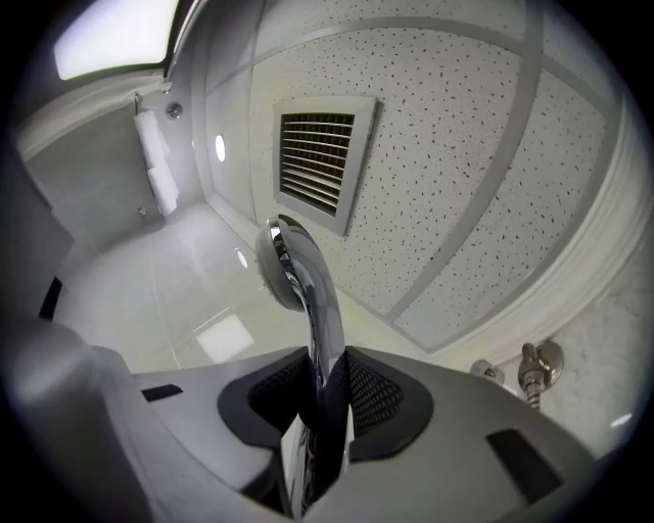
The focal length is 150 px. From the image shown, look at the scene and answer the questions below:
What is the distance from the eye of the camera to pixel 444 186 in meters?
0.171

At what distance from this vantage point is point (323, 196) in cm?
31.7

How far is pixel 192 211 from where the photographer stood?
72.4 centimetres

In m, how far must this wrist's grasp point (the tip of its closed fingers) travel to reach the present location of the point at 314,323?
0.021

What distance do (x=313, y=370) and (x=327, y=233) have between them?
30.9cm

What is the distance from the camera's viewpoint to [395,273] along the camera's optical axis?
0.972 feet

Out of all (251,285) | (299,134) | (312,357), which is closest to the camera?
(312,357)

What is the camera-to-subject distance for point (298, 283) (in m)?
0.099

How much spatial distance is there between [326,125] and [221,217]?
0.753m

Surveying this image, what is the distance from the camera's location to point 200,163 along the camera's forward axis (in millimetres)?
676

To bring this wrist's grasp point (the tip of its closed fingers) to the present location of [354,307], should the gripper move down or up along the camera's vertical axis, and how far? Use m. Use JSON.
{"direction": "down", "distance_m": 0.065}

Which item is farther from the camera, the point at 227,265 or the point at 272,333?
the point at 227,265

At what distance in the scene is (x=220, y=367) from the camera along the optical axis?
0.058 meters

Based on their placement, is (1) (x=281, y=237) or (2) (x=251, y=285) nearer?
(1) (x=281, y=237)

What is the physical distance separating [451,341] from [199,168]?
139.8 centimetres

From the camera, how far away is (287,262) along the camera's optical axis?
9.8 centimetres

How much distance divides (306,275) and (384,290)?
28.0cm

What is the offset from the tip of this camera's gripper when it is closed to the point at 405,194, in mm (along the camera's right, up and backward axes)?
(124, 164, -106)

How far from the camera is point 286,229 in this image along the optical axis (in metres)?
0.102

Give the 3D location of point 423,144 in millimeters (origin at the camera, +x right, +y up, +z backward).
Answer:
(127, 165, -158)

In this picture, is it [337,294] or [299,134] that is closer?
[299,134]

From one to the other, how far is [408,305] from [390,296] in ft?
0.144

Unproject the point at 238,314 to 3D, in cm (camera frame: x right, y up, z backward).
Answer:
(-26.0, -13.8, -39.2)

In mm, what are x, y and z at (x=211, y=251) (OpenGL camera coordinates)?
(-483, 57, -536)

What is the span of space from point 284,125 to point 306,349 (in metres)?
0.424

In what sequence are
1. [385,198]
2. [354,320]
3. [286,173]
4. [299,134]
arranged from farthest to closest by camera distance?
[354,320] → [286,173] → [299,134] → [385,198]

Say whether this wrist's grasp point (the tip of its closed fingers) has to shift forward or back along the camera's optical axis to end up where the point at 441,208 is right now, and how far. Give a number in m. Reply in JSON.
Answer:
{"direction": "forward", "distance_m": 0.082}
